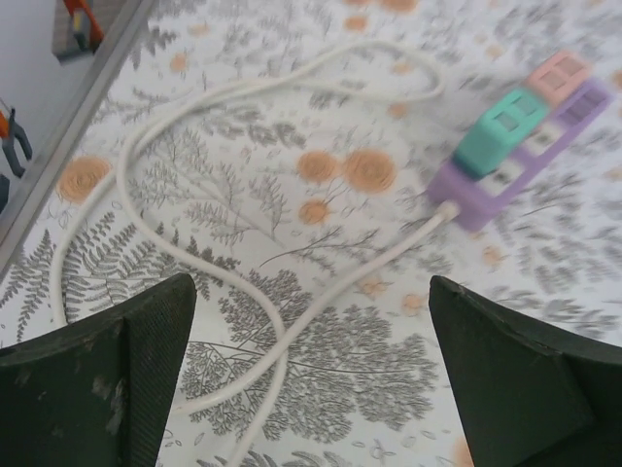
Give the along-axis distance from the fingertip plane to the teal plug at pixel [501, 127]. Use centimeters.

10.7 cm

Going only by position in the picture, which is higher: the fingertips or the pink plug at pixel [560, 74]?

The pink plug at pixel [560, 74]

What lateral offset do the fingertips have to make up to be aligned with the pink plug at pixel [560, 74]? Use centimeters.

Right: 15.5 cm

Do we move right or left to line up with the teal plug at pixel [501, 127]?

Right

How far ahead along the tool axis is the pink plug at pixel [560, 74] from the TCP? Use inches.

5.8 in

